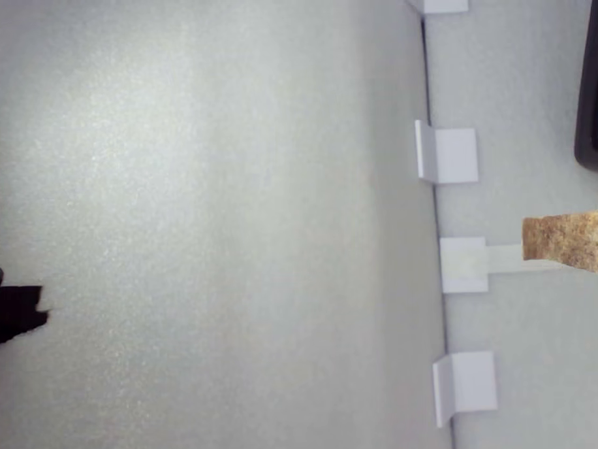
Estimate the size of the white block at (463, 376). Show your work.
Physical size ≈ 7.4 cm
Endpoints: (462, 353), (467, 412)
Size in the image = √((467 − 462)² + (412 − 353)²) = 59 px
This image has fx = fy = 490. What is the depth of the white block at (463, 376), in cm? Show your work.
Depth = focal length × physical size ÷ size in the image = 490 × 7.4 ÷ 59 = 61.5 cm
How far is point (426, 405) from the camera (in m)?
0.566
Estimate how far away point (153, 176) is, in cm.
36.0
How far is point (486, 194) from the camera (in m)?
0.629
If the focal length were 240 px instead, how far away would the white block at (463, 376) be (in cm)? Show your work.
Depth = focal length × physical size ÷ size in the image = 240 × 7.4 ÷ 59 = 30.1 cm
